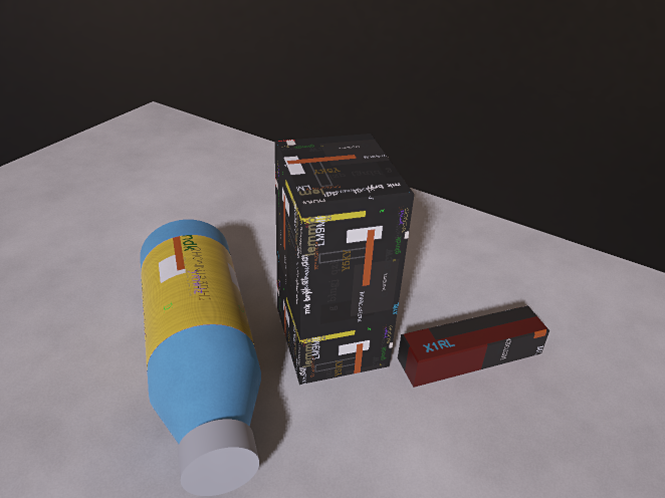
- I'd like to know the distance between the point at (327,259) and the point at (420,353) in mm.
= 77
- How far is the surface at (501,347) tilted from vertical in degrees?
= 1
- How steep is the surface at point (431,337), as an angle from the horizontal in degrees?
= 0
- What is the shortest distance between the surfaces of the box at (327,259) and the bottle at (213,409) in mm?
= 20
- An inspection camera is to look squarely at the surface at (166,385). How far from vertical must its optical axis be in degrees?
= 52
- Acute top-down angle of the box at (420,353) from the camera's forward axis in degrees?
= 70
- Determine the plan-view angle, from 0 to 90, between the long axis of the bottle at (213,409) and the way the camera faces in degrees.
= 19
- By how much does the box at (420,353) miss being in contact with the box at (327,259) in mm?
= 6
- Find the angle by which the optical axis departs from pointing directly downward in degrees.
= 53
